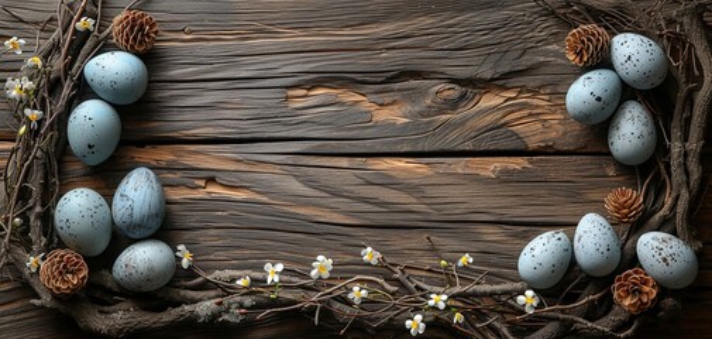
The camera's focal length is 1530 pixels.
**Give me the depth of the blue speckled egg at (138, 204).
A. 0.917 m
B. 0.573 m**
A

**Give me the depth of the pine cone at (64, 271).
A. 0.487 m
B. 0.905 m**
B

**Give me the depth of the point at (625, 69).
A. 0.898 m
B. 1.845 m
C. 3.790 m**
A

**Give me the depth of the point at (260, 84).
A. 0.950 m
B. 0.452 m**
A

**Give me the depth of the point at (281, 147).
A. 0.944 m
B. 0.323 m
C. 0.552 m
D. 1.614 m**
A

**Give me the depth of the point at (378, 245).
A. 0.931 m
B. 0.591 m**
A

